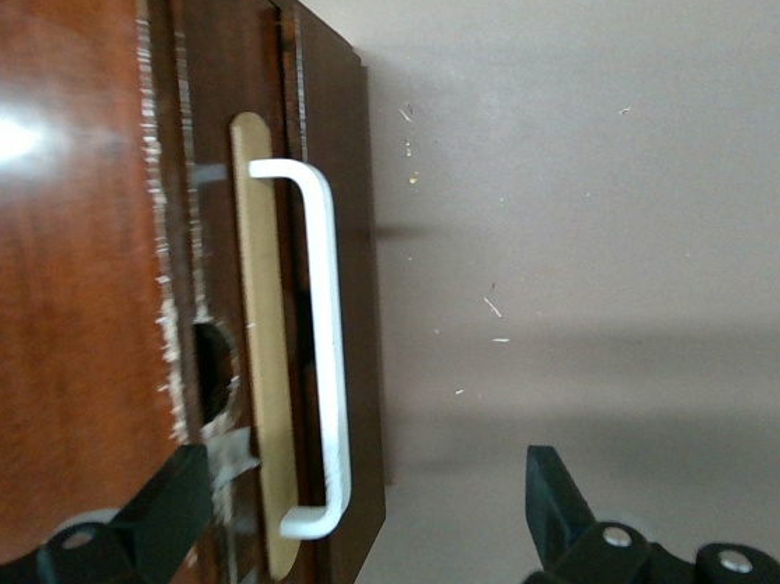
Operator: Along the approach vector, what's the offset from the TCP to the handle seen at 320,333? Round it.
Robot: about 6 centimetres
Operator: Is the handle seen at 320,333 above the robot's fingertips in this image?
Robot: yes
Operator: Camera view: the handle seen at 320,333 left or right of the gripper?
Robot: left
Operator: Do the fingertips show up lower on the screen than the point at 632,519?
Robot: no
